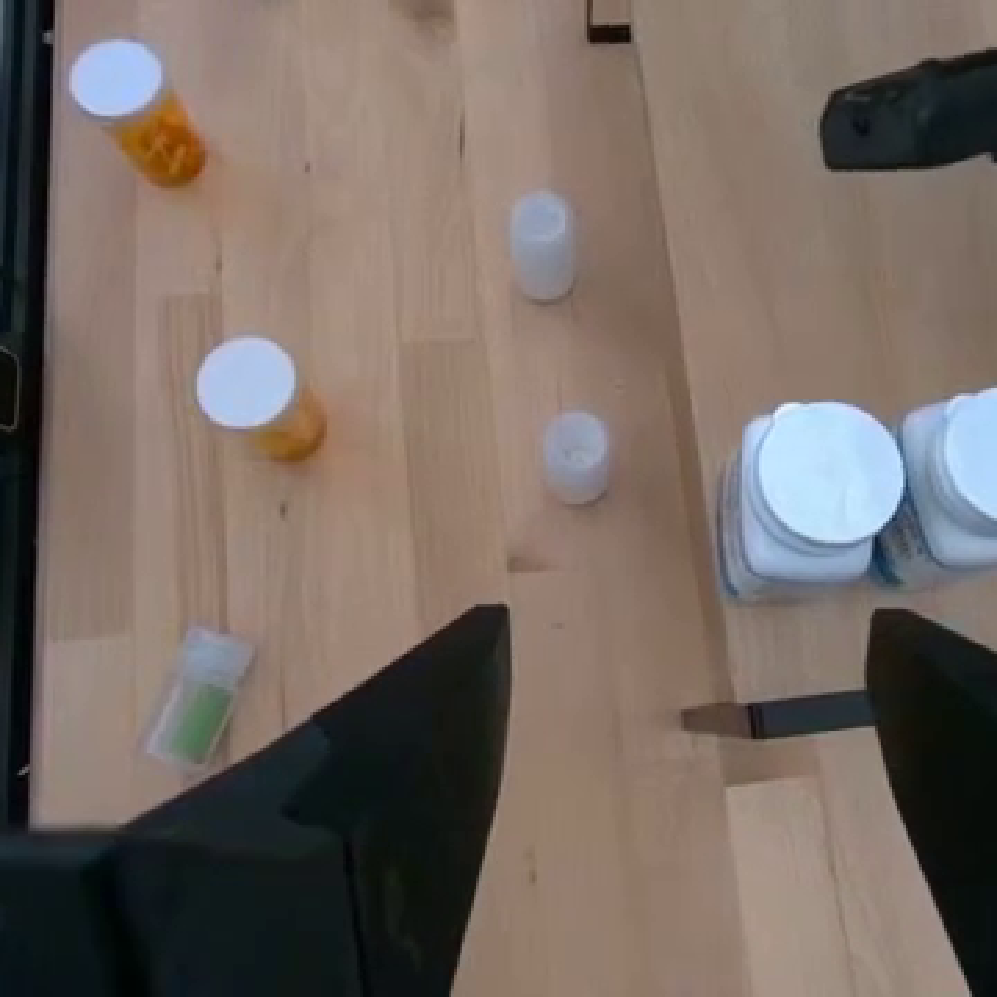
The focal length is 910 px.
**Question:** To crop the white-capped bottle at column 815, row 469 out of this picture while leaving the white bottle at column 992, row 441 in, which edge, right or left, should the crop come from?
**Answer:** left

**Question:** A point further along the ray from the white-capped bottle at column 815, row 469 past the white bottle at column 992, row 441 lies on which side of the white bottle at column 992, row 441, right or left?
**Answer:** right

